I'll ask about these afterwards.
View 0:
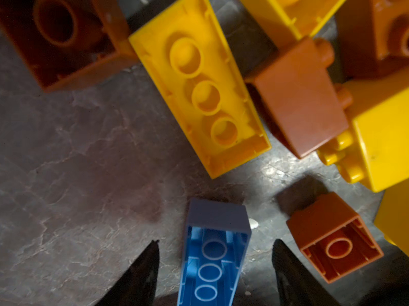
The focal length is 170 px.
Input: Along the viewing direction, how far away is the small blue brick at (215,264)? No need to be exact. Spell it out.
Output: Nine centimetres.
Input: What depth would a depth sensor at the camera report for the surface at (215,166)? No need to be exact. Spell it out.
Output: Eight centimetres.
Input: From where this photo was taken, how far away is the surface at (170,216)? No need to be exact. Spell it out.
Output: Eleven centimetres.
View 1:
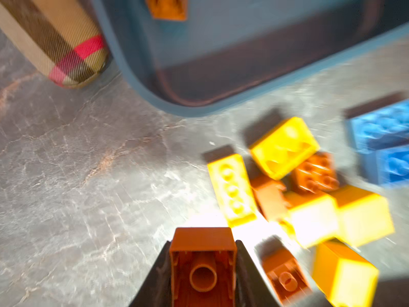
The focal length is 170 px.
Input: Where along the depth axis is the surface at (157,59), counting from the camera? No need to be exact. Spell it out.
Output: Sixteen centimetres.
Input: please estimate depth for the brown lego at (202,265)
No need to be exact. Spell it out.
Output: Eight centimetres.
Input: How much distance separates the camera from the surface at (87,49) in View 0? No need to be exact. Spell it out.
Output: Seven centimetres.
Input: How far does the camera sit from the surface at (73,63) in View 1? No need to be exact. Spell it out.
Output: Fourteen centimetres.
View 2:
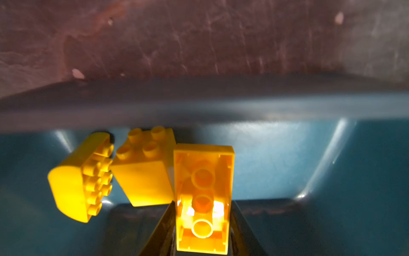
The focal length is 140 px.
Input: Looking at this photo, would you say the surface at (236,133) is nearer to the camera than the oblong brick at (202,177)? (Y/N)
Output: N.
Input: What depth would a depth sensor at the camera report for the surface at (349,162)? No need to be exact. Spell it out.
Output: Eleven centimetres.
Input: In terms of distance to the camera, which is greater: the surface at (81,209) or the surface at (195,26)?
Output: The surface at (81,209).
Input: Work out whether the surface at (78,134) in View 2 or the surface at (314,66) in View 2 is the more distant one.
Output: The surface at (78,134) in View 2.
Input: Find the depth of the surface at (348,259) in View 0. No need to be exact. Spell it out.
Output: Nine centimetres.
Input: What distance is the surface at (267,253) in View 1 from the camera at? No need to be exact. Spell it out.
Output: Eighteen centimetres.
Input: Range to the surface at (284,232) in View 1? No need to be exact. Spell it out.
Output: Eighteen centimetres.
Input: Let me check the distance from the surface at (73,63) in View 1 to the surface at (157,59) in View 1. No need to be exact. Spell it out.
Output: Seven centimetres.
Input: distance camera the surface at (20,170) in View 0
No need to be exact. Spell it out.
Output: Ten centimetres.
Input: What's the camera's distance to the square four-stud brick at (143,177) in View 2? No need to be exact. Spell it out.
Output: Nine centimetres.
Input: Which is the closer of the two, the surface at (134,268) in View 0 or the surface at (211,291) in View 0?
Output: The surface at (134,268) in View 0.
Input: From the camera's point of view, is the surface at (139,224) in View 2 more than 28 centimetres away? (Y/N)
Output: N.
